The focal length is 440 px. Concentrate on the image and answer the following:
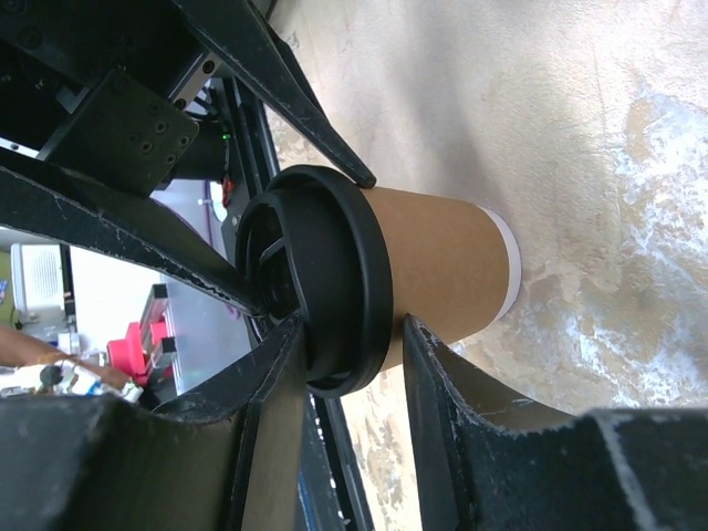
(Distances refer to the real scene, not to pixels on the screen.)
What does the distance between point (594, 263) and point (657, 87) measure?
0.064 meters

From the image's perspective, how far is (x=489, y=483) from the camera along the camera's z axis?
0.056m

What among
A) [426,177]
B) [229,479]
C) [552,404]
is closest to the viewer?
[229,479]

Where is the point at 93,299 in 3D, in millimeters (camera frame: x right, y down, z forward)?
(-1370, 137, 2195)

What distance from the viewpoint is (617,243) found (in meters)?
0.160

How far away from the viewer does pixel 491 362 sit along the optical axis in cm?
21.4

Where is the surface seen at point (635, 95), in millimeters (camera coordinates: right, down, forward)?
(96, -62, 151)

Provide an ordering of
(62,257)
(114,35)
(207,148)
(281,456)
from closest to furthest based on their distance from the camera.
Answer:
(281,456)
(114,35)
(207,148)
(62,257)

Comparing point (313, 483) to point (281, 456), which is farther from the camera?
point (313, 483)

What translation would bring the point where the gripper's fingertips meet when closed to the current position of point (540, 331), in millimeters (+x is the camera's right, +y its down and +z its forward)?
(79, 8, 40)

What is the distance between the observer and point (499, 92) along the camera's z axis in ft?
0.648

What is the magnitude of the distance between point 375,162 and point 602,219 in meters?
0.151

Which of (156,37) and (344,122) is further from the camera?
(344,122)

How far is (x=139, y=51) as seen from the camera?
0.150 m

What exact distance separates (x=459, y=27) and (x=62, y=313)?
2.464 m

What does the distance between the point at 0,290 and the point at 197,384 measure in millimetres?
1984

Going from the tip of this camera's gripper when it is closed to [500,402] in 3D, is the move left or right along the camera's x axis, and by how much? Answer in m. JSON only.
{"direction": "right", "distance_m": 0.025}

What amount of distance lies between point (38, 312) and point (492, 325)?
2482mm

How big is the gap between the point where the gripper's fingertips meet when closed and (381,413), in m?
0.166

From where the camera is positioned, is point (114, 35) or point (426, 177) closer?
point (114, 35)

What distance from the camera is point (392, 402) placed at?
28.5 cm

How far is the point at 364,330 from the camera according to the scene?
13.5cm

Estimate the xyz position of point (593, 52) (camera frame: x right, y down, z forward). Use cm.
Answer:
(8.6, -8.2, 16.1)

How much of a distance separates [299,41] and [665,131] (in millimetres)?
291

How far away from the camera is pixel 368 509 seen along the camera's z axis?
0.321 metres

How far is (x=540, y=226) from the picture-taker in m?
0.186

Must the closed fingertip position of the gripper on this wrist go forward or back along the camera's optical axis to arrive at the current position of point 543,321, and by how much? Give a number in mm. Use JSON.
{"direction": "forward", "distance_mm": 39}
